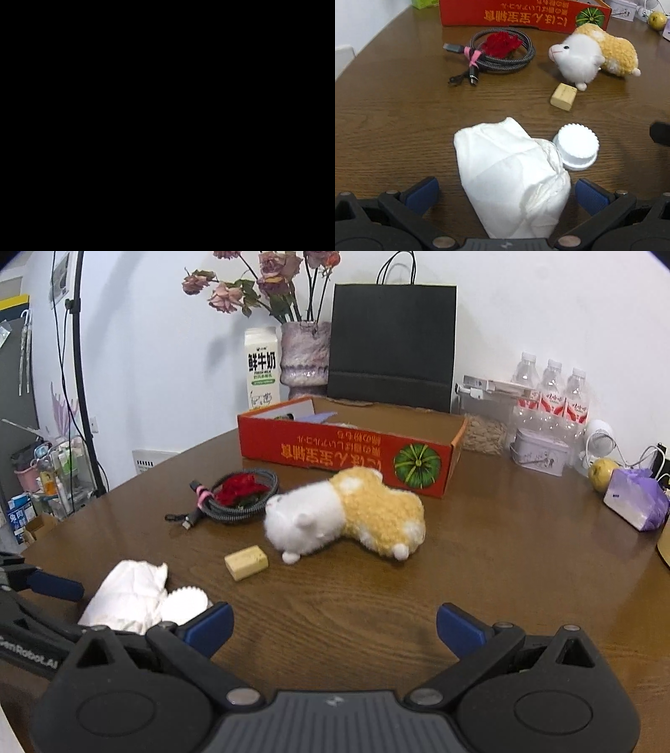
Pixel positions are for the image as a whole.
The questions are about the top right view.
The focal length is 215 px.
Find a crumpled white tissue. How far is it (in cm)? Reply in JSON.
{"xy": [511, 180], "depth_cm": 13.3}
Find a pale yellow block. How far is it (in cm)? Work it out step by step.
Pixel: (564, 96)
Edge pixels: (553, 92), (574, 100)
Span in pixels = √((574 - 553)² + (100 - 92)²) = 22 px
Real span ≈ 2.3 cm
Depth = focal length · real span / span in pixels = 215 · 2.3 / 22 = 22.5 cm
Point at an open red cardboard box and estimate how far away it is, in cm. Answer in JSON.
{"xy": [523, 11], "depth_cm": 34.3}
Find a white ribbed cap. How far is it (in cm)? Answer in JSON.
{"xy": [578, 147], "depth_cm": 16.4}
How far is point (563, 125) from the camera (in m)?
0.20
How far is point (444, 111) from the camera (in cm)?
20.7
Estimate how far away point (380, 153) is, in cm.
16.7
